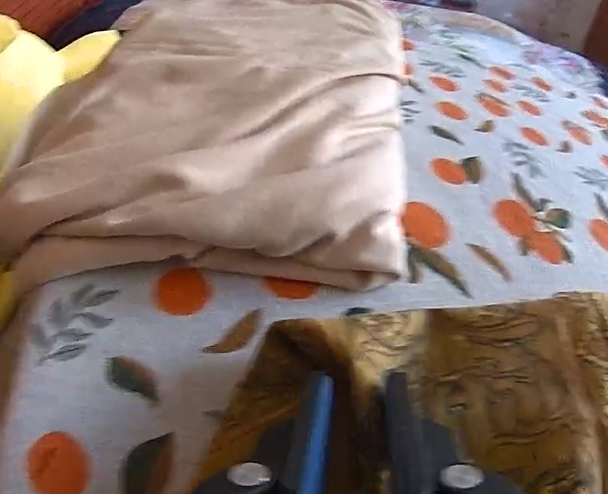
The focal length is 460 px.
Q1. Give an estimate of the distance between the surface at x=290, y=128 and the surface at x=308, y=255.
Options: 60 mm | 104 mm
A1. 60 mm

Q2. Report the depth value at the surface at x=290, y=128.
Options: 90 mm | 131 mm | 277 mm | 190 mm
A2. 190 mm

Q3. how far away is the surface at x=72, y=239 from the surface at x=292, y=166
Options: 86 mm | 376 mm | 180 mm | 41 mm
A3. 86 mm

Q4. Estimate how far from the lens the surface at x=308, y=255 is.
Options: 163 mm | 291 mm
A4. 163 mm

